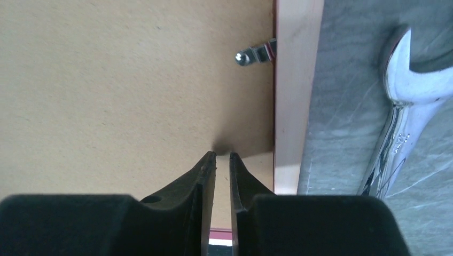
The gap from the gripper tips to the shiny open-ended wrench at [419, 90] is around 10.9 cm.
In the gripper's forward direction, the gap from the tips to the small metal clip at [262, 53] measures 0.8 cm.
Taken left-right from the claw, the small metal clip at [262, 53] is located 1.9 cm to the right.
